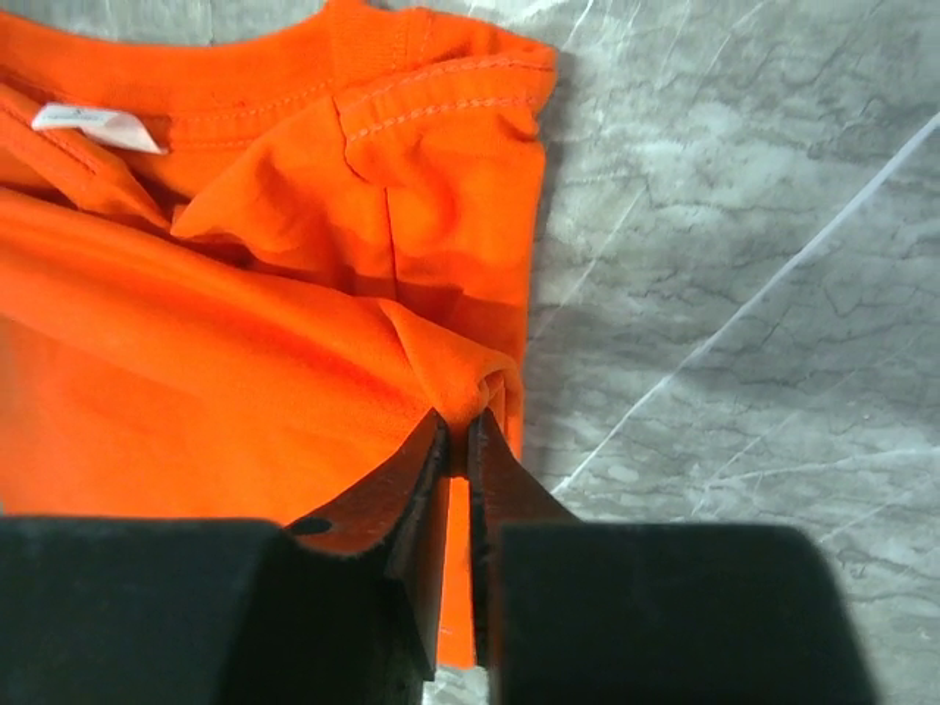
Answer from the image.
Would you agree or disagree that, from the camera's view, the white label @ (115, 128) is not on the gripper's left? disagree
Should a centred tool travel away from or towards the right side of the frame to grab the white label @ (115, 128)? away from
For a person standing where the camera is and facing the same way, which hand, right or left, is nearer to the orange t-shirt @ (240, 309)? left
